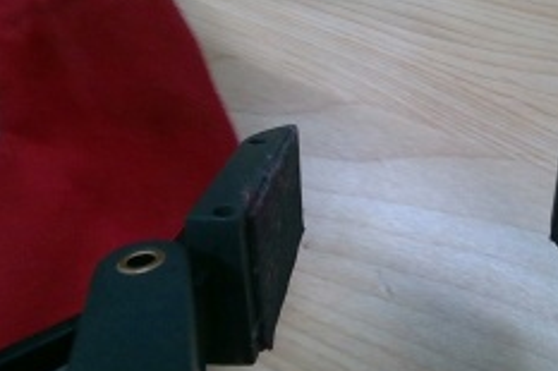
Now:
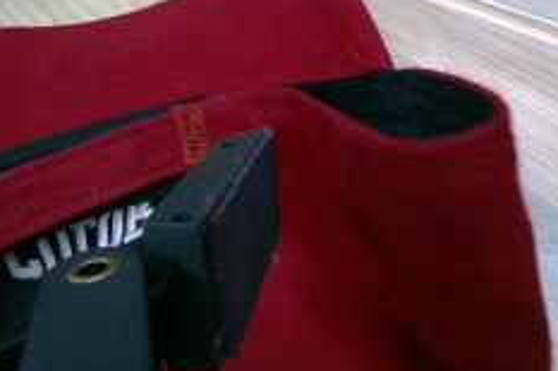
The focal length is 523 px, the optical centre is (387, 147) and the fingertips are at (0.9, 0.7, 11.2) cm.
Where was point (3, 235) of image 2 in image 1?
out of view
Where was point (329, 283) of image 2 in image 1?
[107, 171]
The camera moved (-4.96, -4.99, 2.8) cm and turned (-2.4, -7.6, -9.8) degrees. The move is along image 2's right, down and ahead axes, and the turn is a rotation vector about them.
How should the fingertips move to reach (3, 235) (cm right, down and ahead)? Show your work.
In image 1: out of view, so can't triangulate
Estimated depth ≈ 14.5 cm
Right of the camera ≈ -10.8 cm
Down from the camera ≈ 2.5 cm
Offset = (right, down, depth) - fingertips = (-10.8, 2.5, 14.5) - (0.9, 0.7, 11.2) = (-11.7, 1.8, 3.3) cm
Between the fingers? no
